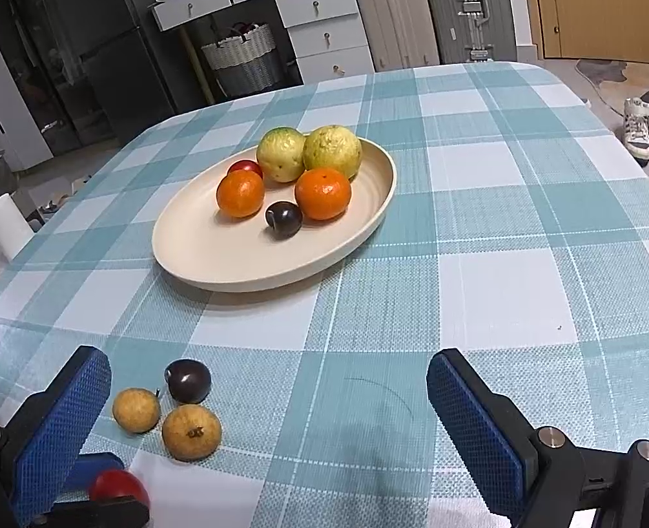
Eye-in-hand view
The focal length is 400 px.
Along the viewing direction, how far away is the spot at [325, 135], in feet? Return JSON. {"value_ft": 1.0}
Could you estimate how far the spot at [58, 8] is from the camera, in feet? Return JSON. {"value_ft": 4.9}
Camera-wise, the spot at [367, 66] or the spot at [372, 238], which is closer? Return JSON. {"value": "spot at [372, 238]"}
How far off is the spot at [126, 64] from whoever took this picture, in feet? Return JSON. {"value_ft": 5.6}
